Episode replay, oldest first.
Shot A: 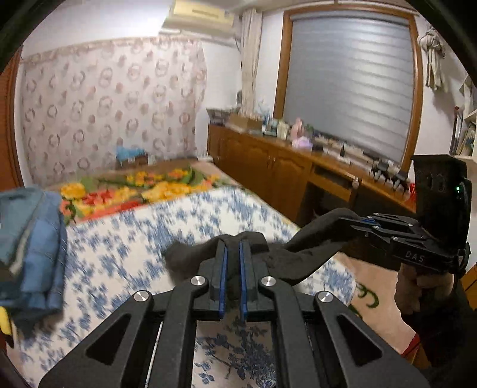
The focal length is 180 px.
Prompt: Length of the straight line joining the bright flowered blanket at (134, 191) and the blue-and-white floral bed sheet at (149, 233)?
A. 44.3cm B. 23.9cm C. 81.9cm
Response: C

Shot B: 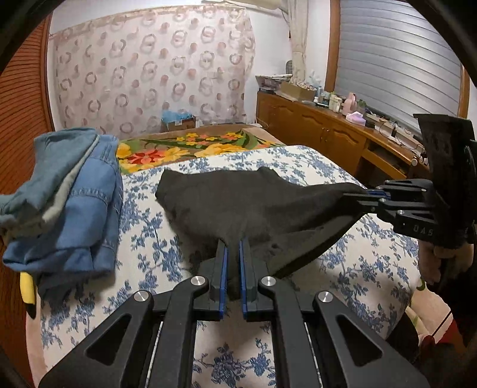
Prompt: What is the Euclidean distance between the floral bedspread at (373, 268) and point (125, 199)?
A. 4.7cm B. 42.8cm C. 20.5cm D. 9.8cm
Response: B

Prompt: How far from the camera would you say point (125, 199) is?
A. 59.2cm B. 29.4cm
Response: B

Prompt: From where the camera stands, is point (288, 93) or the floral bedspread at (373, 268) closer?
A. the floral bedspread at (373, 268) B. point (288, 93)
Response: A

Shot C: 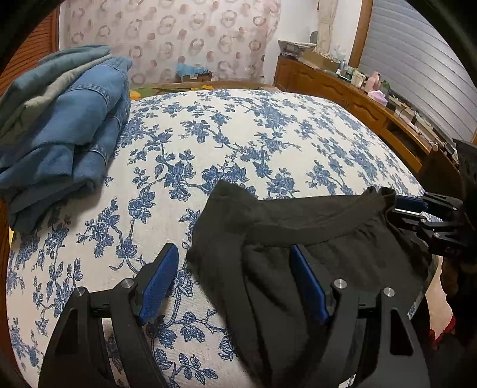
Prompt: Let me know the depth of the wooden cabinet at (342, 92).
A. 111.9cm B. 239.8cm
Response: A

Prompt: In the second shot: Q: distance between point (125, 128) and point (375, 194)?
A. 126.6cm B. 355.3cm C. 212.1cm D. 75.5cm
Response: C

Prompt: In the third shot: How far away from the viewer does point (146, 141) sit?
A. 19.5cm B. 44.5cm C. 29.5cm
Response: A

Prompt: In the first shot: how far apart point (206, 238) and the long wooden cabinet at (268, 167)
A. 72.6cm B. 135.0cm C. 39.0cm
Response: B

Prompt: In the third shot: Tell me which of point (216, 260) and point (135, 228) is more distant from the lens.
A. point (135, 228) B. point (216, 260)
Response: A

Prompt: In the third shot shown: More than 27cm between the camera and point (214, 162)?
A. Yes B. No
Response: B

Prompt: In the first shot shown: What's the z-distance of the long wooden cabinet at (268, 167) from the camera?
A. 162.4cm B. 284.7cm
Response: A

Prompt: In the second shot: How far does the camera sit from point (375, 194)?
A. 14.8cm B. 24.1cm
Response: A

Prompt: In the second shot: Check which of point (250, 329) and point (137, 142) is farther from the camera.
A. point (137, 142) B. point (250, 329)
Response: A

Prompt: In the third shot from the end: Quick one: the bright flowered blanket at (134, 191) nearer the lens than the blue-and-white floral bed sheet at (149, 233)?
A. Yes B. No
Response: B

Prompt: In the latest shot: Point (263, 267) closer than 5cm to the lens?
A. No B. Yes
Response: A

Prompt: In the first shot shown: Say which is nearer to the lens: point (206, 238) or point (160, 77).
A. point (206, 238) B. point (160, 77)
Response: A

